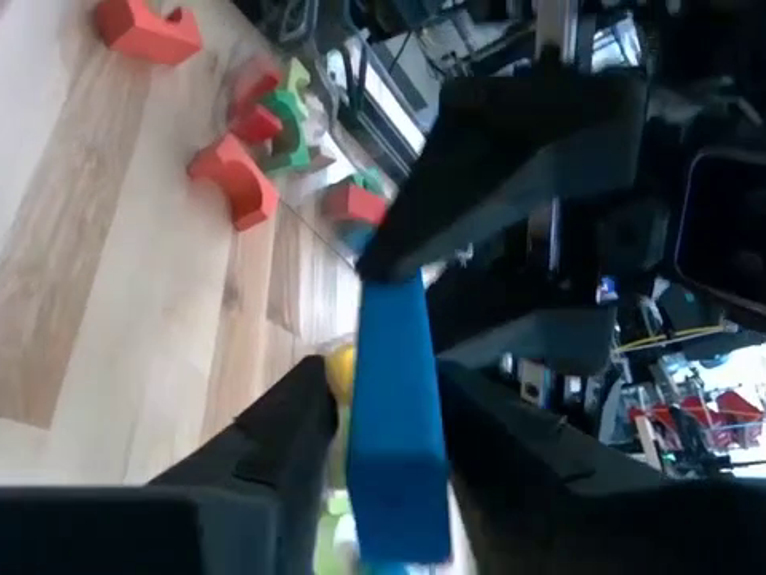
**Depth of the bar at x=394, y=384 from the viewer (centimetres)?**
Looks like 8.7 centimeters.

